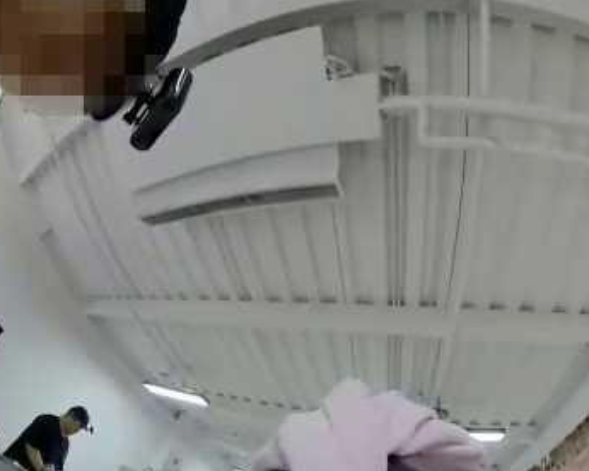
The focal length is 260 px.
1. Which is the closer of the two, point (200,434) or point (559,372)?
point (559,372)
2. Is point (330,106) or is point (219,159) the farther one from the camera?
point (219,159)
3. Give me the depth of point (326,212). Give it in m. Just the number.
1.62
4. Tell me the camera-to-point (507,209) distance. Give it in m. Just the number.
1.16
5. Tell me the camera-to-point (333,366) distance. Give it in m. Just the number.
2.18
